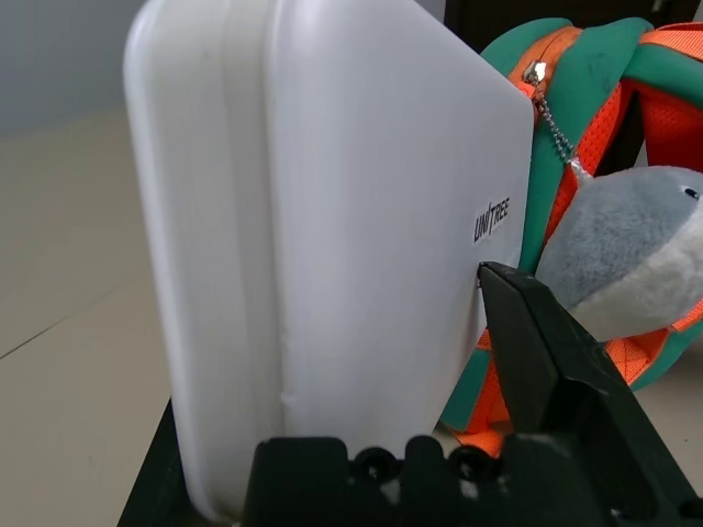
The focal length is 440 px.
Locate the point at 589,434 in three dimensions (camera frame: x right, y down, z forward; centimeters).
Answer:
(4.3, 3.1, 7.8)

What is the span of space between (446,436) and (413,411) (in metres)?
0.217

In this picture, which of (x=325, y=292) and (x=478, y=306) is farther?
(x=478, y=306)

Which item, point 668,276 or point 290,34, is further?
point 668,276

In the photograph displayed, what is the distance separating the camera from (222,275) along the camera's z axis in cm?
6.6

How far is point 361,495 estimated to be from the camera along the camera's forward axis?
0.187 ft

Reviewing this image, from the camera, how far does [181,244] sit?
0.066 metres

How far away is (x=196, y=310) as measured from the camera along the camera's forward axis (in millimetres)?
69

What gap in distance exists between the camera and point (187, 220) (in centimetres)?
6.5

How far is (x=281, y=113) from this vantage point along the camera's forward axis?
0.056 metres

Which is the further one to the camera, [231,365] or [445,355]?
[445,355]

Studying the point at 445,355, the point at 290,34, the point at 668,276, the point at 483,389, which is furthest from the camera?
the point at 483,389

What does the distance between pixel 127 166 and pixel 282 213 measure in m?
0.649

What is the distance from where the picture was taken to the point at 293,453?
2.46 inches

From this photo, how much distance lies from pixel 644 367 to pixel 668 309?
0.249 ft

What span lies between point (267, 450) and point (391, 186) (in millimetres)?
47

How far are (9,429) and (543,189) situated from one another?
351 millimetres

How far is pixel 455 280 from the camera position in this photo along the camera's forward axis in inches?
4.64

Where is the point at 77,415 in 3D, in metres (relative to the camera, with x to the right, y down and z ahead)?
(-0.183, 0.101, 0.286)

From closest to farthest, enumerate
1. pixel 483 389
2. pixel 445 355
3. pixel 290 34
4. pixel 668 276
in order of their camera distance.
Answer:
pixel 290 34 < pixel 445 355 < pixel 668 276 < pixel 483 389

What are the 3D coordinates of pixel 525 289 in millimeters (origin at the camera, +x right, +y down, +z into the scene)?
(42, 6, 104)

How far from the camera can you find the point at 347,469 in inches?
2.38

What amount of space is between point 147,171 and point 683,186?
20.1 centimetres
